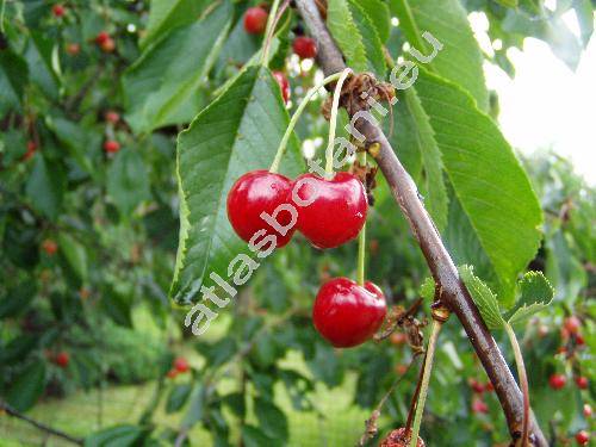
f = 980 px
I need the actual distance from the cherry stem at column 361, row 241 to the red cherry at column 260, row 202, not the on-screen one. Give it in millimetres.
Approx. 44 millimetres
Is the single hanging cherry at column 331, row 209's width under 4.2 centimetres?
Yes
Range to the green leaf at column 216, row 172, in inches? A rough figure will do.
Approx. 11 inches
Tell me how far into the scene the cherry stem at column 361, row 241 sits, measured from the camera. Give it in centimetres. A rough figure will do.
Approx. 27 centimetres
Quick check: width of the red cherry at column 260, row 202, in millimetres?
Approx. 20 millimetres
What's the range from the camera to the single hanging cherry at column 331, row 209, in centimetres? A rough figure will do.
Approx. 23 centimetres
